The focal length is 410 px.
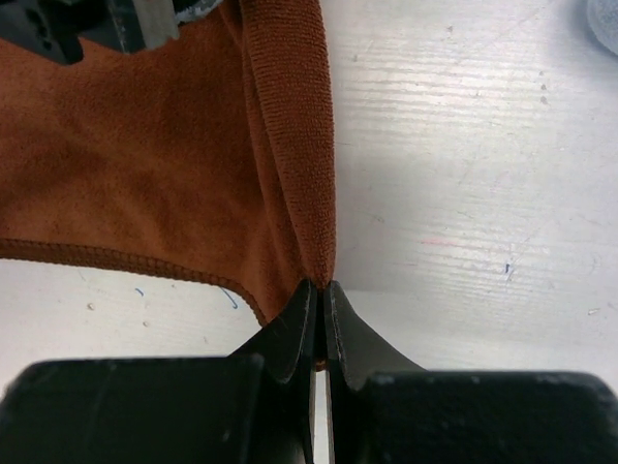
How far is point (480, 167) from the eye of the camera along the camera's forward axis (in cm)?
17.2

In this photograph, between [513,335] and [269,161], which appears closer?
[269,161]

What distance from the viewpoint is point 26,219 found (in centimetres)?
20.4

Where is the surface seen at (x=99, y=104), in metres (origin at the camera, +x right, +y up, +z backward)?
(-0.091, 0.055, -0.181)

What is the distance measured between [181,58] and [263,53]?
4.9cm

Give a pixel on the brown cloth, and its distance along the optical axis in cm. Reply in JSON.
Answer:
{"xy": [141, 163], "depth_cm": 18.7}

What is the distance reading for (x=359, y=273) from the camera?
19.0 cm

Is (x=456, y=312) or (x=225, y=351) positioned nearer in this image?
(x=456, y=312)

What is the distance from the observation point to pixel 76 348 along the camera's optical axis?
0.225 meters

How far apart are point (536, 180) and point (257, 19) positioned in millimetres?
128

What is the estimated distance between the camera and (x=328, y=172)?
0.144 meters

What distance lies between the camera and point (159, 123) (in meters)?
0.179

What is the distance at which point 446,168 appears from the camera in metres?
0.174

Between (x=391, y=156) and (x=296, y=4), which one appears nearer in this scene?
(x=296, y=4)

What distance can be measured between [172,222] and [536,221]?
0.533 feet

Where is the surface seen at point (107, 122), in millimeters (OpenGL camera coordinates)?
(-88, 48, -182)

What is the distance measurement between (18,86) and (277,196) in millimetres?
132

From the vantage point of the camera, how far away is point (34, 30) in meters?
0.067
